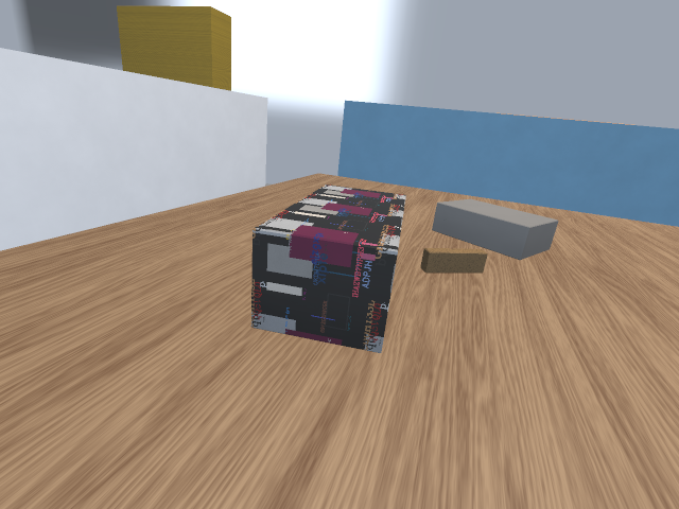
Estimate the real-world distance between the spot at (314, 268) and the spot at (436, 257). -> 157 mm
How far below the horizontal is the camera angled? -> 20°
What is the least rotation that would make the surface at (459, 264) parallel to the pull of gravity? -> 0°
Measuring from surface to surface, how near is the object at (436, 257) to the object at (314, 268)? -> 23 mm
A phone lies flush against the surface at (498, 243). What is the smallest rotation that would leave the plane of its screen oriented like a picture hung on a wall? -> 0°
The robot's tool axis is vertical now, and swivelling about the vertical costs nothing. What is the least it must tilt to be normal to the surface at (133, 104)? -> 90°
